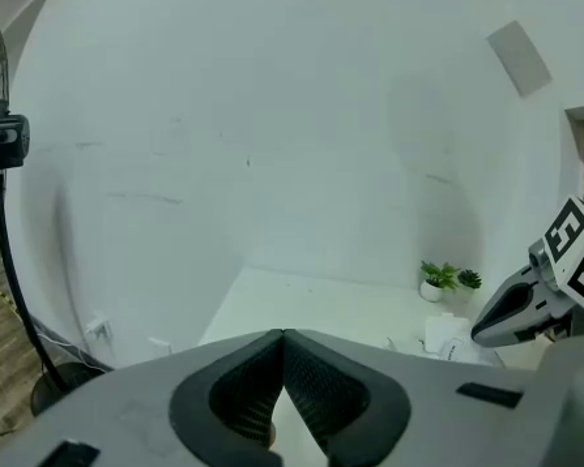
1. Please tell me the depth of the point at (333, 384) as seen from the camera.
67mm
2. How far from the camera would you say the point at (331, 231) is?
457mm
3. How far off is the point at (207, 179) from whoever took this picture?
427mm
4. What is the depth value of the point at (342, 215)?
450mm
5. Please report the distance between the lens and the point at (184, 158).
414mm
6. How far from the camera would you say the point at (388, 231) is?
458mm
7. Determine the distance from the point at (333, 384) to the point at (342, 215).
408mm
